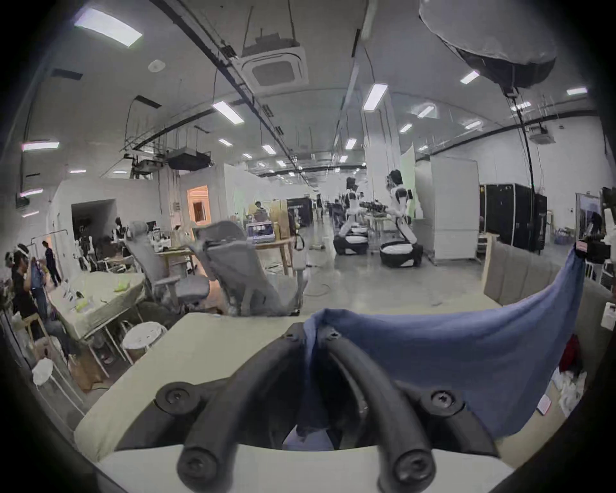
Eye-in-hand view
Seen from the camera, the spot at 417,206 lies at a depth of 3.01 meters.
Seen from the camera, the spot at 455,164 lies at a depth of 2.16 meters.
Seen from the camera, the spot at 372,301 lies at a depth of 1.87 meters.
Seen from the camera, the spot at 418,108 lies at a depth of 4.71 meters.
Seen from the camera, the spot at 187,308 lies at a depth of 1.49 meters.
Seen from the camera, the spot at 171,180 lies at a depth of 5.66 meters.
